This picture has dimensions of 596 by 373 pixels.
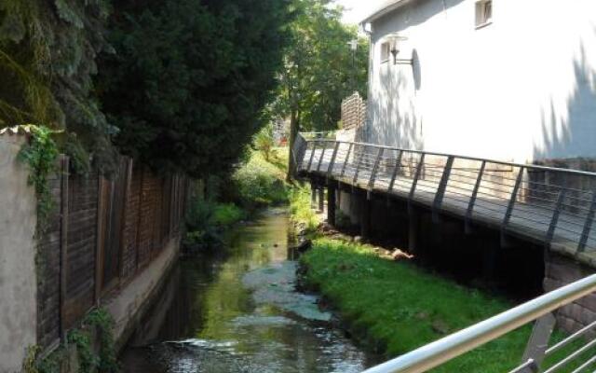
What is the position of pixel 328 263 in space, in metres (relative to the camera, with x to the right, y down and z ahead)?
(0.71, 1.79, 17.34)

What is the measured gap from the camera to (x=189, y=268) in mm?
19672

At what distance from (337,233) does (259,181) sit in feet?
60.9

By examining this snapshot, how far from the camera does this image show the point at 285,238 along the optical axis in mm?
26734

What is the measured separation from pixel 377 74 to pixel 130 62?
15124mm

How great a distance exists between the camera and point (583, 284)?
266cm

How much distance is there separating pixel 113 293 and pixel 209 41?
439 centimetres

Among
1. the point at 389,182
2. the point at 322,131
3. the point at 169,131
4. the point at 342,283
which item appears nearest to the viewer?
the point at 169,131

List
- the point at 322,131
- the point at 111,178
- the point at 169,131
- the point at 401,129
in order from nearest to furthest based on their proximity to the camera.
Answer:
the point at 111,178 < the point at 169,131 < the point at 401,129 < the point at 322,131

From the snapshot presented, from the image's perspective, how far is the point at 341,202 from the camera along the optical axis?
27.3m

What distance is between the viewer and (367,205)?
21.3 meters

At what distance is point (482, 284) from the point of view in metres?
13.1

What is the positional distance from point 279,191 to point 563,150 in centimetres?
3113

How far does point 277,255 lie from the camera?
72.7 feet

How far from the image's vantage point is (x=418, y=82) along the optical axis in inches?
871

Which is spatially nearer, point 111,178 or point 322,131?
point 111,178

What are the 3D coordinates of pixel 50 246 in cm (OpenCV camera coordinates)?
(-229, 56, 690)

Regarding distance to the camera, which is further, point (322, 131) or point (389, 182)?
point (322, 131)

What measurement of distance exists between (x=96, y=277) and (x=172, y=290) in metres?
6.81

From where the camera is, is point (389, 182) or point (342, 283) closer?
point (342, 283)

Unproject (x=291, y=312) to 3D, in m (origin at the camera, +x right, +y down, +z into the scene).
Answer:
(-0.11, 2.33, 13.77)

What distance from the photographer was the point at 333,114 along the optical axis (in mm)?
48594

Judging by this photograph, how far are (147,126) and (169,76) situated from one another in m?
1.02
